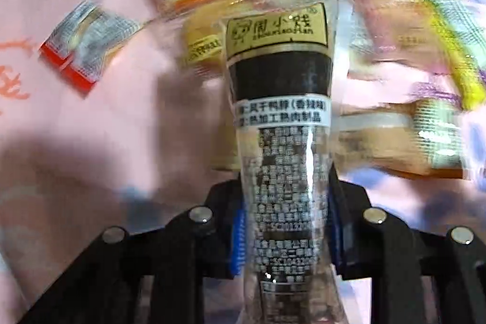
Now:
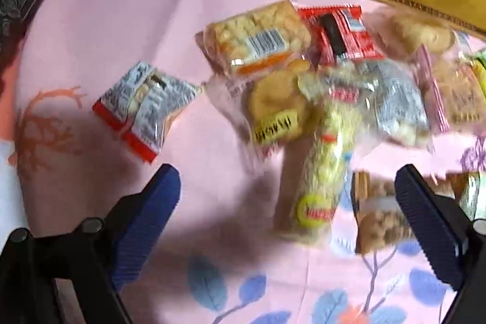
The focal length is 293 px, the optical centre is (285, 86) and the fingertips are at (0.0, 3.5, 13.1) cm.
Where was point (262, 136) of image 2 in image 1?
[193, 56]
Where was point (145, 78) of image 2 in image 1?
[87, 14]
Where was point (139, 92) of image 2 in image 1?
[81, 27]
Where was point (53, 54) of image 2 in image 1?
[8, 10]
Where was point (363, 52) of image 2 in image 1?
out of view
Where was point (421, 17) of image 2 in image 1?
out of view
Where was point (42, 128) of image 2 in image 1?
out of view
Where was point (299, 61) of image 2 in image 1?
out of view
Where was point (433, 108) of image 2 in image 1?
[376, 33]
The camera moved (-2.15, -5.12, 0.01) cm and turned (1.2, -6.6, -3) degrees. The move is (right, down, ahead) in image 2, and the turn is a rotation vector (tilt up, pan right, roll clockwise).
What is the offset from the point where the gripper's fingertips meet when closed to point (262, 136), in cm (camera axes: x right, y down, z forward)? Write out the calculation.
Match in image 1: (193, 56)
Lens distortion: small
Without the rotation = (193, 56) rotated by (-1.2, 6.6, 3) degrees = (231, 59)
Shift in y = 59 - 136 = -77 px
Pixels from centre = 59 - 86 = -27 px
Depth = (focal length · move down - pixels from centre · move ahead) / shift = (293 · (-5.12) - (-27) · 0.01) / (-77) = (-1500.16 - (-0.27)) / (-77) = -1499.89 / (-77) = 19.5 cm
Right of the camera = (x - centre x) · depth / focal length = (262 - 285) · 19.5 / 293 = -1.5 cm
Down from the camera = (y - centre y) · depth / focal length = (136 - 86) · 19.5 / 293 = 3.3 cm
Offset = (right, down, depth) - fingertips = (-1.5, 3.3, 19.5) - (0.0, 3.5, 13.1) = (-1.5, -0.2, 6.4) cm
Would the fingertips close on that exact spot? no
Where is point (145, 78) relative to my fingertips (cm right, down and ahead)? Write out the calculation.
Match in image 1: (87, 14)
Lens distortion: too large to triangulate
Depth by eye ≈ 19.3 cm
Right of the camera ≈ -10.1 cm
Down from the camera ≈ -0.5 cm
Offset = (right, down, depth) - fingertips = (-10.1, -0.5, 19.3) - (0.0, 3.5, 13.1) = (-10.1, -4.0, 6.2) cm
Would the fingertips close on that exact spot? no
